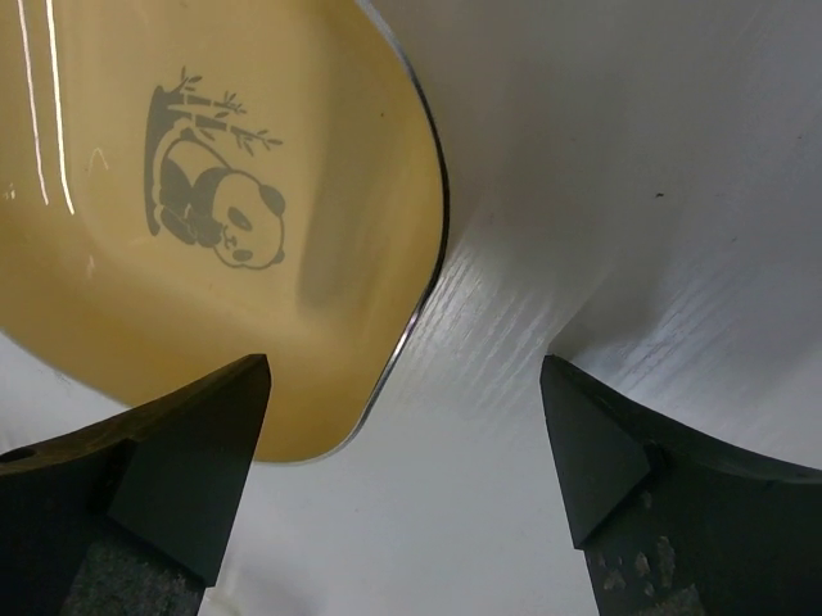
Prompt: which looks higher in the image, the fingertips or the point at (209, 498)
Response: The fingertips are higher in the image.

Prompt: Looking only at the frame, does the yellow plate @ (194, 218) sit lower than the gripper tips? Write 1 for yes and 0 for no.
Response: 0.

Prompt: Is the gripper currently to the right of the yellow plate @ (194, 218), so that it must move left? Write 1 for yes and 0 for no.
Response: 1

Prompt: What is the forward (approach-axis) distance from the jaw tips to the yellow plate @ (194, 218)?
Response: Close to 0.040 m.

